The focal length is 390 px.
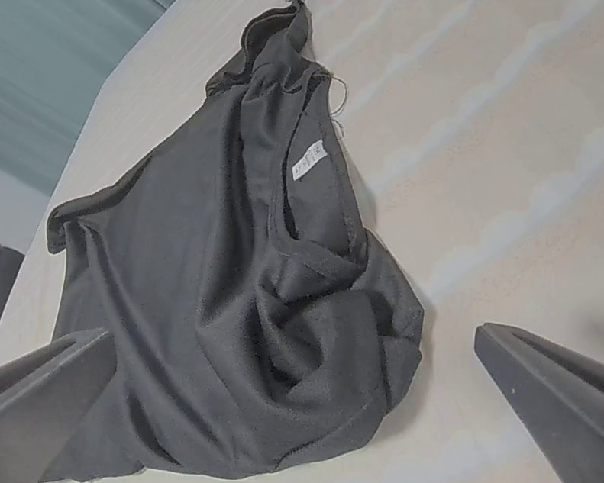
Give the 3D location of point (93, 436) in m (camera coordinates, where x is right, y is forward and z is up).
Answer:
(-0.188, 0.337, -0.190)

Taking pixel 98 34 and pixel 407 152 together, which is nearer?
pixel 407 152

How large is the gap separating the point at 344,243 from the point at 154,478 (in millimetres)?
225

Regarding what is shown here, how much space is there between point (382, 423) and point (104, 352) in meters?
0.14

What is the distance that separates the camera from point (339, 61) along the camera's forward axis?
31.2cm

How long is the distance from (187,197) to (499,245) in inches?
12.18

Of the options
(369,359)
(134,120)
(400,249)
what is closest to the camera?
(369,359)

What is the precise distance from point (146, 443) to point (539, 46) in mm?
368

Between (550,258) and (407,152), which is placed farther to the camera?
(407,152)

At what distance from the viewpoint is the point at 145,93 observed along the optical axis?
2.506 ft

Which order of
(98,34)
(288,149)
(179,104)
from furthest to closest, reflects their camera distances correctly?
(98,34), (179,104), (288,149)

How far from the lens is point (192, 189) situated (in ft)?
1.29

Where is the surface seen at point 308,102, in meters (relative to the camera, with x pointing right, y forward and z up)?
(0.006, 0.314, 0.114)

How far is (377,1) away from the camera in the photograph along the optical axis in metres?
0.31

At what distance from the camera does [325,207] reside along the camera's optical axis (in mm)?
241

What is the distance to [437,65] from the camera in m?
0.23

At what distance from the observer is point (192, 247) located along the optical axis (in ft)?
1.15

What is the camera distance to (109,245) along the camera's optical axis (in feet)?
1.62

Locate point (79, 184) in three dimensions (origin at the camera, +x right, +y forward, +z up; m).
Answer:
(-0.515, 0.831, 0.113)

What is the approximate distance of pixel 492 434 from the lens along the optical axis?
14.8cm

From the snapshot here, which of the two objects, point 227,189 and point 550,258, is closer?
point 550,258

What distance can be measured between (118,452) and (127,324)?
11.7cm

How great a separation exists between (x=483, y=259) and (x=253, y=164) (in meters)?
0.22
